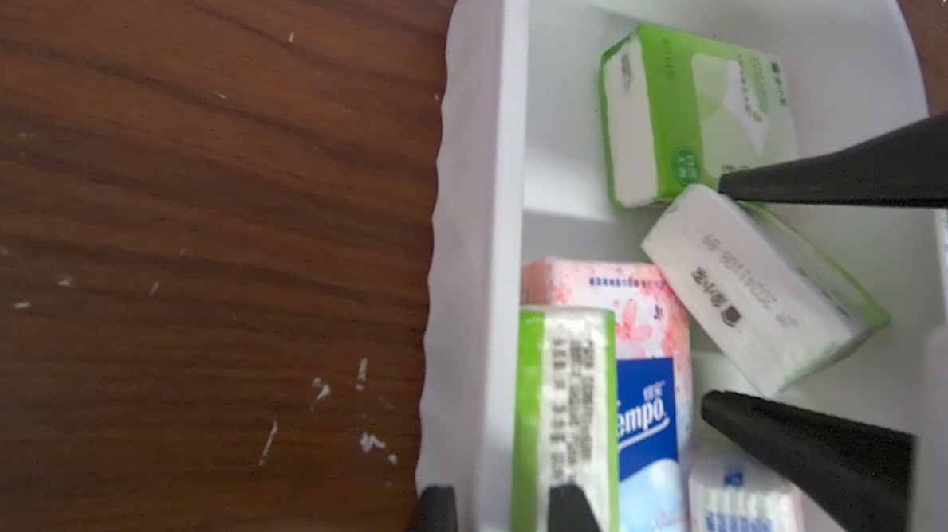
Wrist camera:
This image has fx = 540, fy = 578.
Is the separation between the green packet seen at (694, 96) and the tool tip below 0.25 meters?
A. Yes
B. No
A.
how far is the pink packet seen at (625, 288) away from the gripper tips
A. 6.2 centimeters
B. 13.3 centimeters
A.
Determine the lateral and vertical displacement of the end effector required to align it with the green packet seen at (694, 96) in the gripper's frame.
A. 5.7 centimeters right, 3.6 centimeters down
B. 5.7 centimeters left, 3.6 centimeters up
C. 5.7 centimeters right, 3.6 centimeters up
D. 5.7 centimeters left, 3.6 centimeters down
C.
